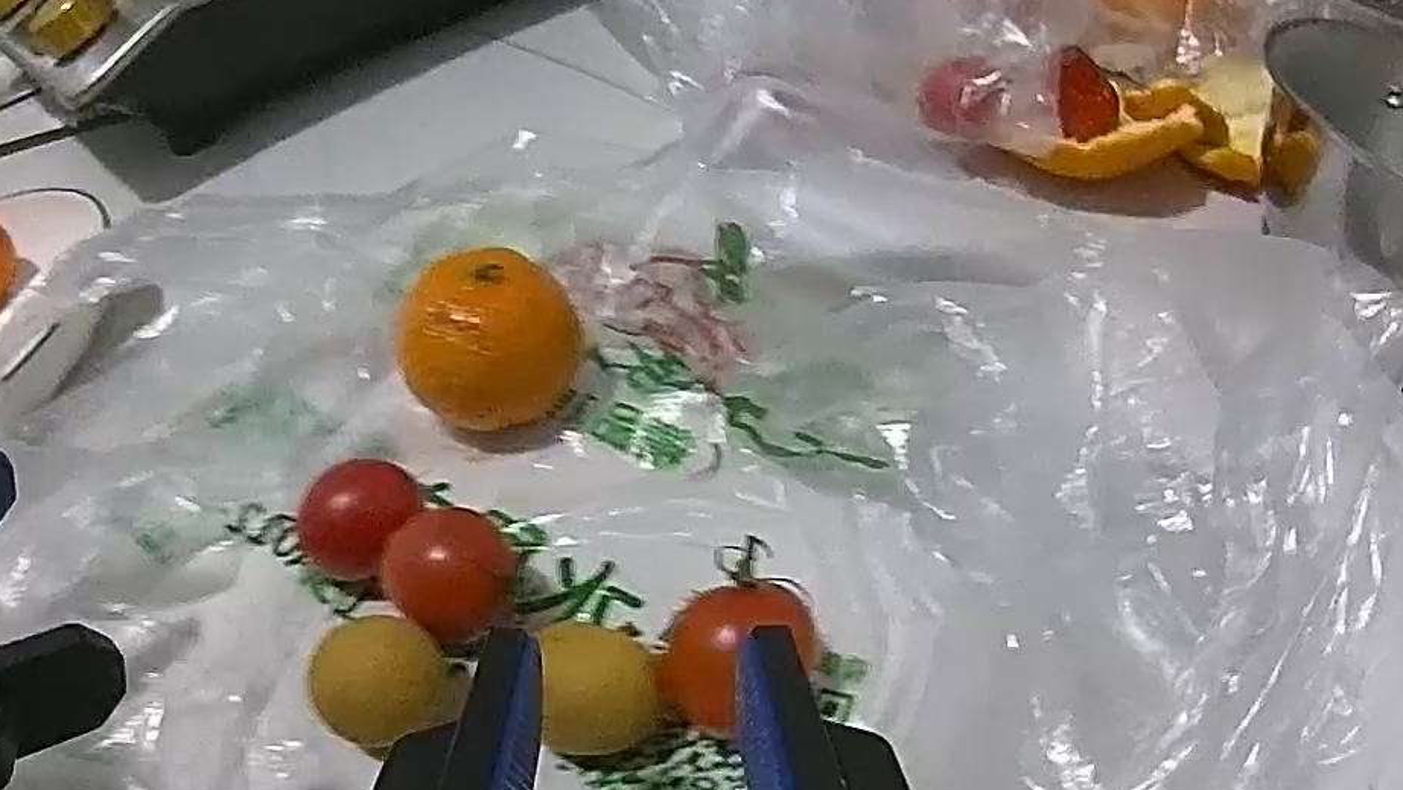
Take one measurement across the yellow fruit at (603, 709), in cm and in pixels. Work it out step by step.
Actual size: about 2.3 cm
Endpoints: (598, 625), (606, 756)
Size in pixels = sqrt((606 - 598)^2 + (756 - 625)^2) = 131 px
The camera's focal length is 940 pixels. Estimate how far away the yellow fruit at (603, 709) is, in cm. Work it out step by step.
Depth = focal length * actual size / size in pixels = 940 * 2.3 / 131 = 16.5 cm
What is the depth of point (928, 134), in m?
0.29
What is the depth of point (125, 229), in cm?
20.8
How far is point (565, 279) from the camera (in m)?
0.25
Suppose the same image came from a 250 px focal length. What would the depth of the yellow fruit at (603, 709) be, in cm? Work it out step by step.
Depth = focal length * actual size / size in pixels = 250 * 2.3 / 131 = 4.4 cm
